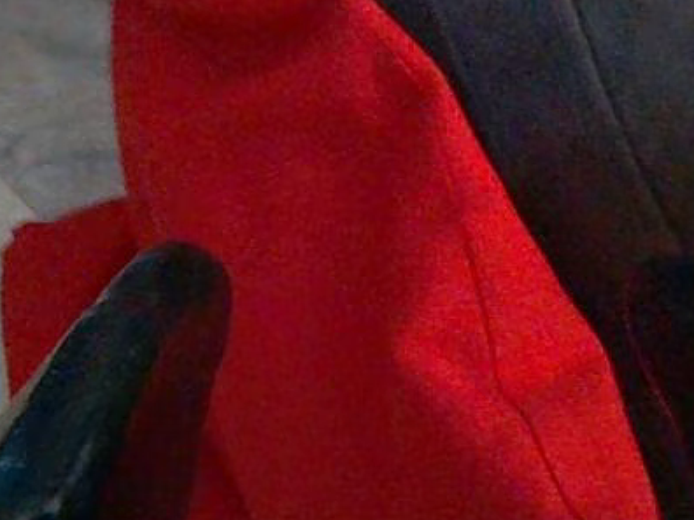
distance camera to the spot at pixel x=474, y=359 (centimeters) = 13.9
the spot at pixel x=27, y=6 camera depth (centimeters) = 67.2
the spot at pixel x=27, y=6–the spot at pixel x=474, y=359 distance (centimeters) = 68.3
extra depth of the spot at pixel x=20, y=147 over the spot at pixel x=290, y=132 (centimeters) = 41.9
distance camera to the spot at pixel x=621, y=489 (centimeters) = 12.2
the spot at pixel x=389, y=219 camera distance (centimeters) = 15.9
